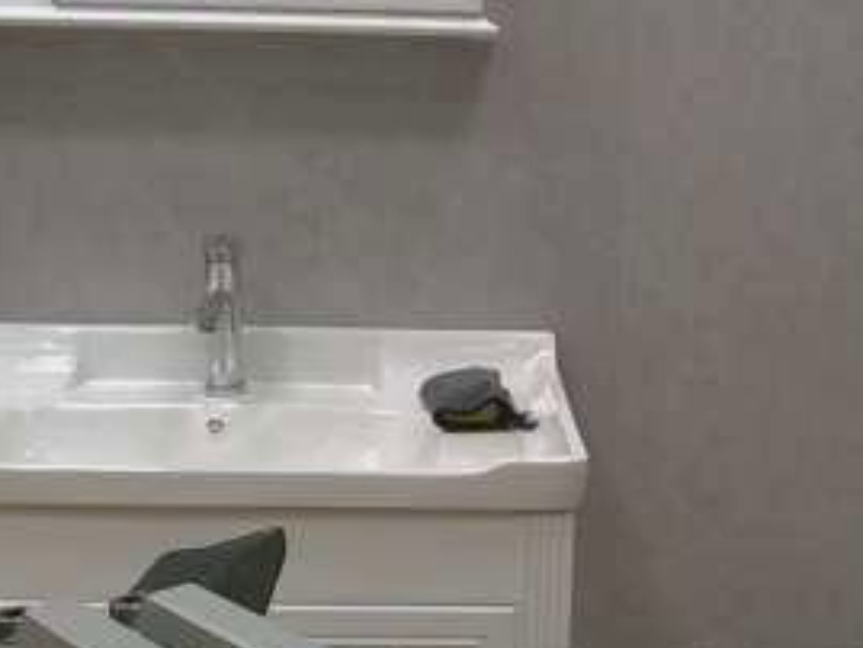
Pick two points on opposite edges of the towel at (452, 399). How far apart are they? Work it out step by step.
Actual size ≈ 10.3 cm
Edges: (421, 399), (511, 399)
Apparent size = 511 − 421 = 90 px
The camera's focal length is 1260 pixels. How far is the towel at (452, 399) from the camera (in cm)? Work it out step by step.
Depth = focal length × actual size ÷ apparent size = 1260 × 10.3 ÷ 90 = 144.2 cm
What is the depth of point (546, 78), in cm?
154.3
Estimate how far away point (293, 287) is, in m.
1.566
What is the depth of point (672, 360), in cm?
160.2
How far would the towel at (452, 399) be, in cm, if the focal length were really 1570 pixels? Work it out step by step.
Depth = focal length × actual size ÷ apparent size = 1570 × 10.3 ÷ 90 = 179.7 cm
